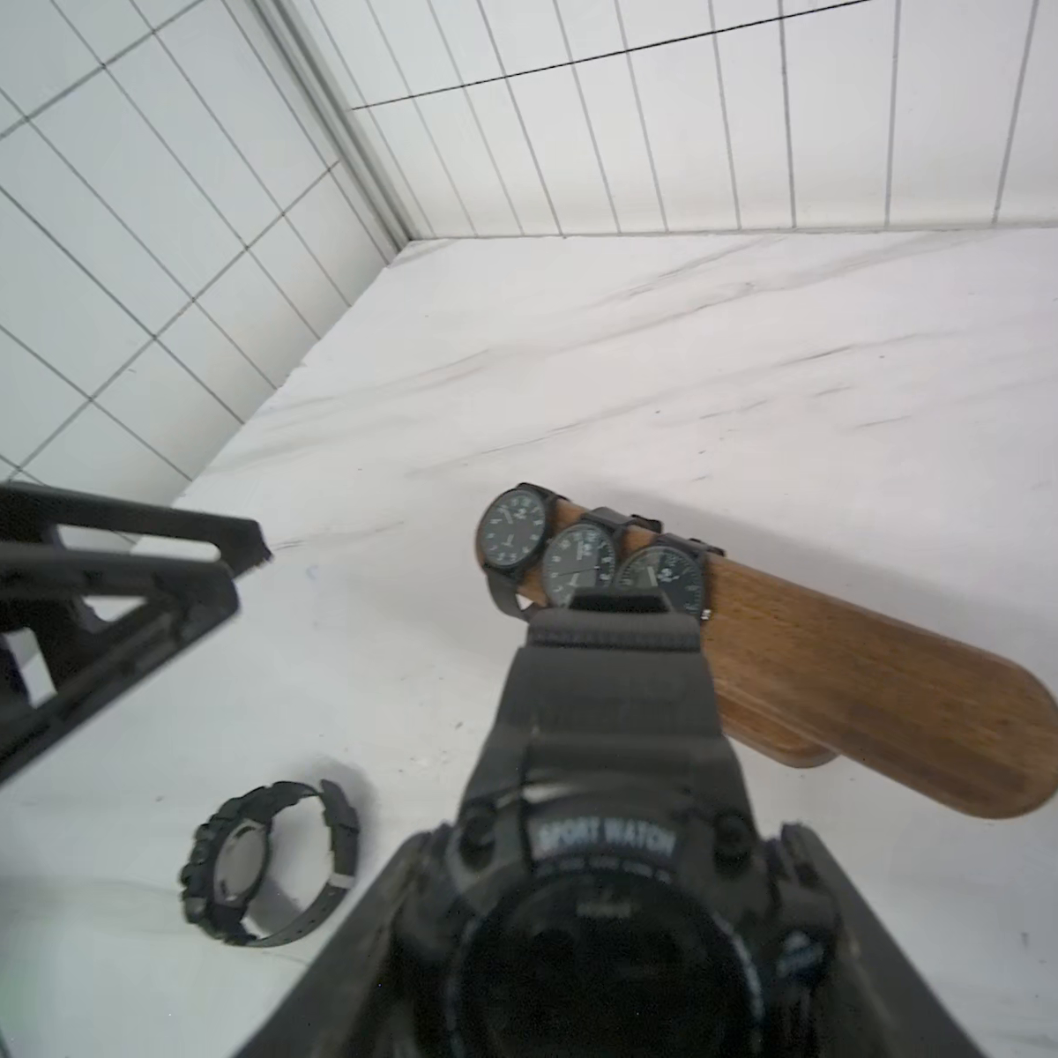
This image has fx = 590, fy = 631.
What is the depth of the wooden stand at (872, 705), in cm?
19.7
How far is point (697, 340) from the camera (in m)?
0.47
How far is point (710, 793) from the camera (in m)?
0.07
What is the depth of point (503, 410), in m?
0.50
